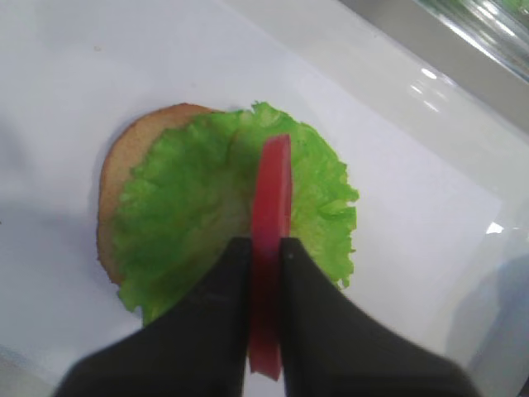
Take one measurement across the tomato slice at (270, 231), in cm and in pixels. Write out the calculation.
Physical size ~ 7.4 cm
Edge pixels: (267, 375), (273, 137)
Size in pixels = sqrt((273 - 267)**2 + (375 - 137)**2) = 238 px
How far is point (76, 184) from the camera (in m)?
0.194
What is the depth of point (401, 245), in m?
0.220
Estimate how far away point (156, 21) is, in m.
0.196
